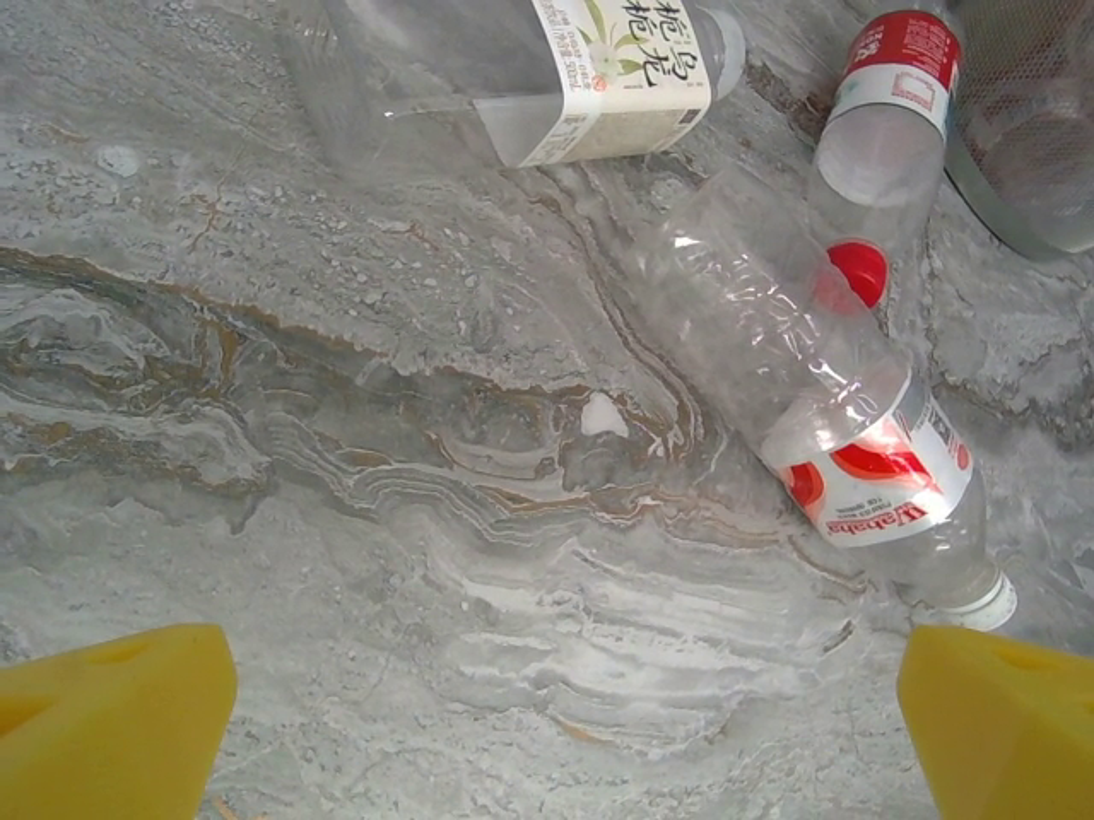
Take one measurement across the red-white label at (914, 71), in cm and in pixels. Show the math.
Real span ≈ 5.6 cm
Edge pixels: (850, 61), (956, 78)
Span in the image = sqrt((956 - 850)^2 + (78 - 61)^2) = 107 px
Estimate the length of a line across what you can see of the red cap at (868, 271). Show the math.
Real span ≈ 2.8 cm
Edge pixels: (846, 242), (883, 292)
Span in the image = sqrt((883 - 846)^2 + (292 - 242)^2) = 62 px
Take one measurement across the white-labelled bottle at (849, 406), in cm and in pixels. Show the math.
Real span ≈ 6.9 cm
Edge pixels: (774, 474), (907, 355)
Span in the image = sqrt((907 - 774)^2 + (474 - 355)^2) = 178 px
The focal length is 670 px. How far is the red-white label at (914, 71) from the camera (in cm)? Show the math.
Distance from the camera = focal length * real span / span in the image = 670 * 5.6 / 107 = 35.1 cm
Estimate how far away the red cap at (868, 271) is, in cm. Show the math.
Distance from the camera = focal length * real span / span in the image = 670 * 2.8 / 62 = 30.3 cm
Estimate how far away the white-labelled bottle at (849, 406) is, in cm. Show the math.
Distance from the camera = focal length * real span / span in the image = 670 * 6.9 / 178 = 26.0 cm
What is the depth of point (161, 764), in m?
0.079
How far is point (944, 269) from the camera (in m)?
0.420
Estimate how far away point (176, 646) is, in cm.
8.2
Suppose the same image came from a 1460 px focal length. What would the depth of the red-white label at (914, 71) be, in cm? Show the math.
Distance from the camera = focal length * real span / span in the image = 1460 * 5.6 / 107 = 76.4 cm
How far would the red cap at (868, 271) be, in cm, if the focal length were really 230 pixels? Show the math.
Distance from the camera = focal length * real span / span in the image = 230 * 2.8 / 62 = 10.4 cm
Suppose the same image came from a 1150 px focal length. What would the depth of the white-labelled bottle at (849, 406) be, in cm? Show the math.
Distance from the camera = focal length * real span / span in the image = 1150 * 6.9 / 178 = 44.6 cm
